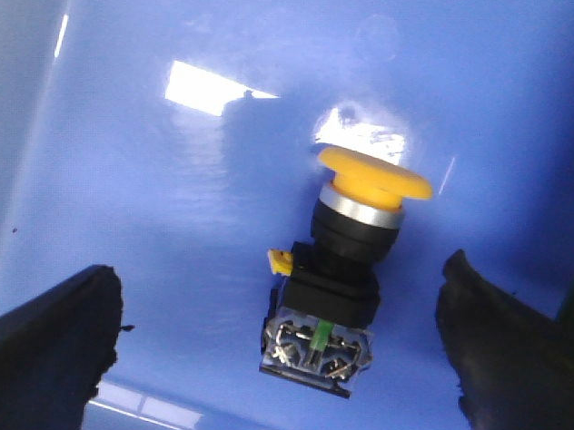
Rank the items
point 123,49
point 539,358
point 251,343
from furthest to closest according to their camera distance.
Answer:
point 251,343 > point 123,49 > point 539,358

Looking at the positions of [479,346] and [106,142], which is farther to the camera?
[106,142]

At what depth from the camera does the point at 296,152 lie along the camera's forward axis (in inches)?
6.59

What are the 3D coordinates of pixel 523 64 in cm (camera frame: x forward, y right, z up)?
(15.8, 8.4, 5.4)

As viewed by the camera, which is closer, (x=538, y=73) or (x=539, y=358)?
(x=539, y=358)

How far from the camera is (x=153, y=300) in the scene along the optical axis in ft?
0.591

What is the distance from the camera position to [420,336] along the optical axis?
0.181 metres

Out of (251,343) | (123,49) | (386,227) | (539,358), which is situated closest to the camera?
(539,358)

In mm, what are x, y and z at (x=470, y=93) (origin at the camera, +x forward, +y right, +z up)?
(161, 67, 44)

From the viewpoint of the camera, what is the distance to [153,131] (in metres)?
0.167

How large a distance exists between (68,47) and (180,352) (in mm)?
125

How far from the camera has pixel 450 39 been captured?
0.517ft

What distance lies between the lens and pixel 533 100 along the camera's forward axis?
16.0 cm

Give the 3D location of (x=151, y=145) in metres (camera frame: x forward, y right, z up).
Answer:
(0.168, -0.051, 0.026)

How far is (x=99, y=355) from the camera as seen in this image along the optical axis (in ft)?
0.301

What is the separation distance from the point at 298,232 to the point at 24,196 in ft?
0.346

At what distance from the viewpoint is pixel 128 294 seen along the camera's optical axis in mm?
180

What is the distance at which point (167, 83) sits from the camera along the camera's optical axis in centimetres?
16.4

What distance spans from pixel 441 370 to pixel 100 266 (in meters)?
0.145

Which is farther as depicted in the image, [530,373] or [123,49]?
[123,49]

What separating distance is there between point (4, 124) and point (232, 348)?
120 millimetres

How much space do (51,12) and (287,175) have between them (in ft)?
0.336

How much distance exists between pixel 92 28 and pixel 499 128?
0.153 m
